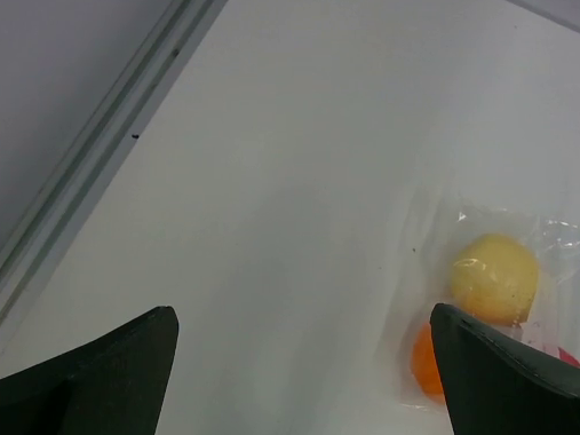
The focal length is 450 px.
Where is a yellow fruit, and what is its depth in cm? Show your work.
Pixel: (495, 269)
Edges: (454, 264), (534, 291)
Size in the image = √((534 − 454)² + (291 − 264)²) = 84 px
True size ≈ 6.8 cm
Distance = focal length × true size / size in the image = 450 × 6.8 / 84 = 36.4 cm
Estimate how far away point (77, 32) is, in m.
0.405
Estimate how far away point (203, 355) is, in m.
0.387
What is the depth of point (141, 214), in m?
0.420
